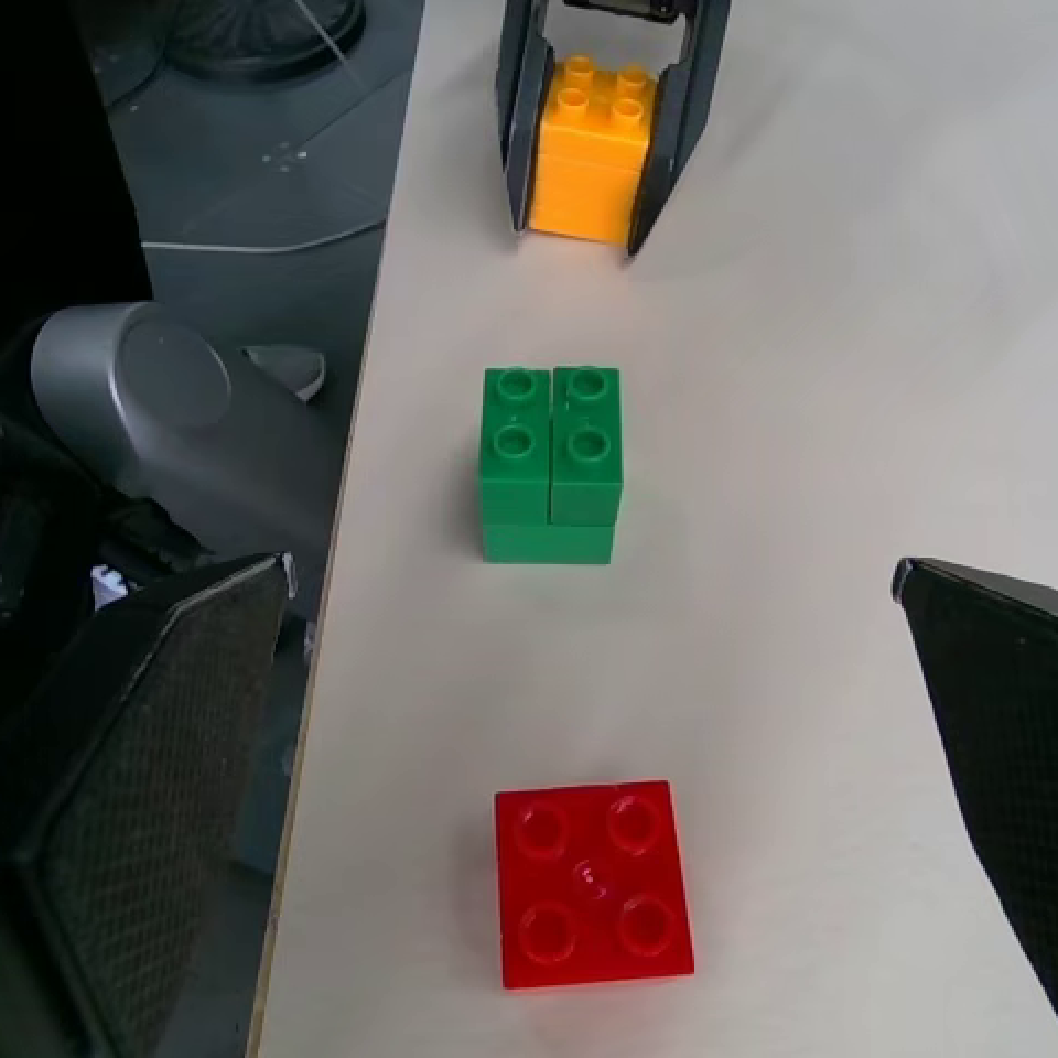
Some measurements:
### If the red cube at 589,858 were perfectly sharp in this shot, would any blur on the orange-yellow cube at 594,131 come from it being behind the focus or in front of the focus?
A: in front of the focus B: behind the focus
B: behind the focus

### Suppose the orange-yellow cube at 594,131 and the red cube at 589,858 traded spots. Would the orange-yellow cube at 594,131 then be nearer the camera than the red cube at 589,858?
A: yes B: no
A: yes

